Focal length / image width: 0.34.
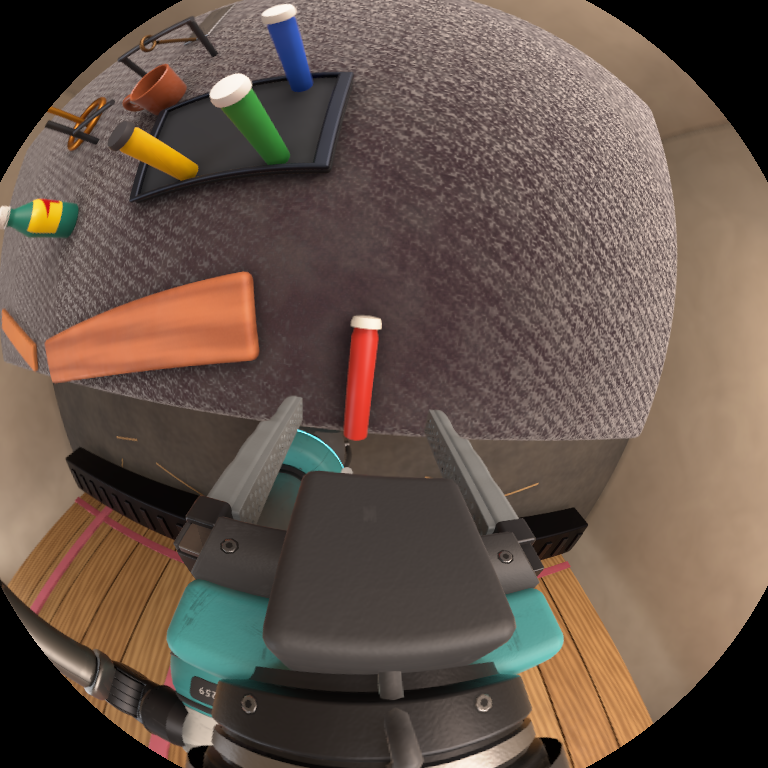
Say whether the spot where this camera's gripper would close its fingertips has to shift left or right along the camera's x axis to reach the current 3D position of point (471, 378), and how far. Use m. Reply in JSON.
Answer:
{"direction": "right", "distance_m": 0.097}

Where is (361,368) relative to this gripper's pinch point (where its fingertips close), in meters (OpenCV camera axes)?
(-0.006, -0.033, 0.043)

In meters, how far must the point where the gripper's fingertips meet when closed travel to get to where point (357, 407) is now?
0.055

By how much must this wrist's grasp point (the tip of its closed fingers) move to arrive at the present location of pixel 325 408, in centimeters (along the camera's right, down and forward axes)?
(-4.3, 0.3, 7.7)

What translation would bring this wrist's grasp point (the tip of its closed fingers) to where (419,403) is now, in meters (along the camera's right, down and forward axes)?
(0.046, -0.002, 0.081)

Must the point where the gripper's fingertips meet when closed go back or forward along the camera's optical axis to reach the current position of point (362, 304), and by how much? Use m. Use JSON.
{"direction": "forward", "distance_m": 0.048}

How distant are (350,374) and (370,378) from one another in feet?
0.056

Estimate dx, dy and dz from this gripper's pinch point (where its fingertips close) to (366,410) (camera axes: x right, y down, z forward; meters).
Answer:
(-0.003, 0.003, 0.059)

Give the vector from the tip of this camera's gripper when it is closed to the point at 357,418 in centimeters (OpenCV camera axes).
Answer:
(-1.1, 1.0, 5.8)

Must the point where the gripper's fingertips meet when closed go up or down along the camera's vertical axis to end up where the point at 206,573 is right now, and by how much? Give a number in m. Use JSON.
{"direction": "down", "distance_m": 0.020}

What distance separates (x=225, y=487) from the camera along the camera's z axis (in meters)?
0.074

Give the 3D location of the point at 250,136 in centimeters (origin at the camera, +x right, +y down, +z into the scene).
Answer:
(-9.2, -17.0, 10.4)

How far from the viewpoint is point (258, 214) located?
0.181 metres

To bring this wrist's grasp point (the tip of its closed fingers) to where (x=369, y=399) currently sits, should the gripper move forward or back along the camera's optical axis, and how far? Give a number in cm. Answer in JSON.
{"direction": "forward", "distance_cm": 5.8}

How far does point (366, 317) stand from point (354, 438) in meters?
0.107

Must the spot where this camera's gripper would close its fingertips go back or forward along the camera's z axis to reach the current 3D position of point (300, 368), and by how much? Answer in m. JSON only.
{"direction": "forward", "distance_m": 0.063}

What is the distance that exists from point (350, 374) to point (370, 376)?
0.055ft

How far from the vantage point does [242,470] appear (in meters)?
0.084

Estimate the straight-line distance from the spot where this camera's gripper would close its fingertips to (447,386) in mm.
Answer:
108

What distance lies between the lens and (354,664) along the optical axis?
17 mm
